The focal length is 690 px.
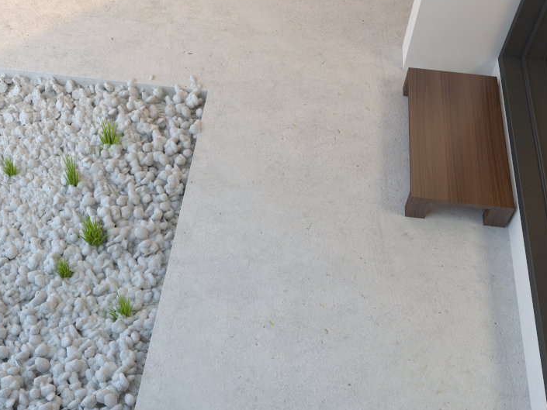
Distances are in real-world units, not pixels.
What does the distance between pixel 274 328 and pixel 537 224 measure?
0.93 m

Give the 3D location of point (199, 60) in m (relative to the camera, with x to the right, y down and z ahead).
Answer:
(-0.31, -0.60, 2.96)

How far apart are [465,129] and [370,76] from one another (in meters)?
0.52

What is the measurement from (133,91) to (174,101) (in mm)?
170

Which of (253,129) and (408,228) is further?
(253,129)

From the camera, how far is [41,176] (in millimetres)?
2488

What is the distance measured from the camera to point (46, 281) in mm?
2168

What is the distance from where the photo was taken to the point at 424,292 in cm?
222

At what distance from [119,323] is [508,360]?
1201 mm

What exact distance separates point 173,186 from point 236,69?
708 millimetres

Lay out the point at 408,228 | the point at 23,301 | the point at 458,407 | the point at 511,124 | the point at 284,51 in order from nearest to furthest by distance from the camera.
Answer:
the point at 458,407, the point at 23,301, the point at 408,228, the point at 511,124, the point at 284,51

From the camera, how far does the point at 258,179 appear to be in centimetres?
252

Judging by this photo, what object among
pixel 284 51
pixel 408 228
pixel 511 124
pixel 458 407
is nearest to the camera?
pixel 458 407

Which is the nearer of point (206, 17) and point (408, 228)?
point (408, 228)

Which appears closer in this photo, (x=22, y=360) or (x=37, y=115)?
(x=22, y=360)

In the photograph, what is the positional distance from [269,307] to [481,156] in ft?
3.19

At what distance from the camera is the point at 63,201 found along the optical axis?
2.39 meters

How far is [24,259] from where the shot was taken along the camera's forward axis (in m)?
2.23

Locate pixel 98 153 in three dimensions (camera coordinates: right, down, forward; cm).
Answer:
(-65, -19, 258)

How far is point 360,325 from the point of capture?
2.12m

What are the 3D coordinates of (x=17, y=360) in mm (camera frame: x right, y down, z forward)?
(-759, 455, 1966)

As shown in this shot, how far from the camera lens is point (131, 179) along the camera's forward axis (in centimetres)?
247

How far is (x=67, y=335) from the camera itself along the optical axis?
2031 millimetres
